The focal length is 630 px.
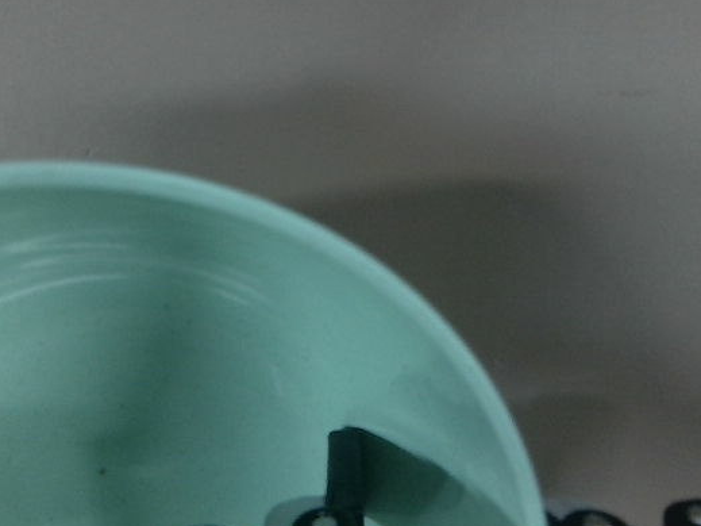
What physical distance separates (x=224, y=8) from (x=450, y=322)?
9.5 cm

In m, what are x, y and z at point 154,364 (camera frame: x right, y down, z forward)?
(-0.050, 0.026, 0.161)

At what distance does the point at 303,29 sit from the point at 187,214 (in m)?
0.053

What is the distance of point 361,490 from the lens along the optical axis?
12.9cm

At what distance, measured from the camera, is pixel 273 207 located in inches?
6.11

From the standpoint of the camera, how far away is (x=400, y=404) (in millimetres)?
152

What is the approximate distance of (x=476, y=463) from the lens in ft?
0.459

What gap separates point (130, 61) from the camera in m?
0.149

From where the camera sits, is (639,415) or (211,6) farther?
(639,415)

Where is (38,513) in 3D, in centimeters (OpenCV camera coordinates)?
(-8.1, 6.5, 16.5)

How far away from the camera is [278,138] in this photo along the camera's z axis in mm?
153

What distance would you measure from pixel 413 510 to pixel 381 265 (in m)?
0.058

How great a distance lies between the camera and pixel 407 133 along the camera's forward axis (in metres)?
0.154

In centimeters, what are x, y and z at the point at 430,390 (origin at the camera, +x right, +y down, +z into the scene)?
(1.9, 3.1, 15.3)

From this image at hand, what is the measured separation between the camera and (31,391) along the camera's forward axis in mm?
159

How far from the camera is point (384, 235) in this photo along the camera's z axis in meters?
0.158

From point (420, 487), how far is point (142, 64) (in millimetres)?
116

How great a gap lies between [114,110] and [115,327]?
5.4 centimetres

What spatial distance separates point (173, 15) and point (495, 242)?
3.79 inches
